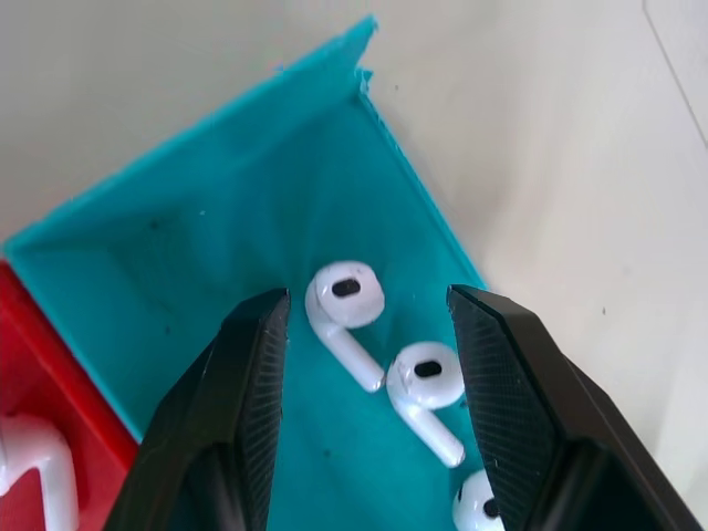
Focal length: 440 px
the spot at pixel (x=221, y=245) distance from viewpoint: 106 mm
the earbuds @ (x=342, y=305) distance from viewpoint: 101 mm
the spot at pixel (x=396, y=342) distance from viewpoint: 115 mm
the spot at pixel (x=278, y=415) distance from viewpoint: 90 mm
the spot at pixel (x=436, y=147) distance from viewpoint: 119 mm
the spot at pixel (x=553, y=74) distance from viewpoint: 125 mm
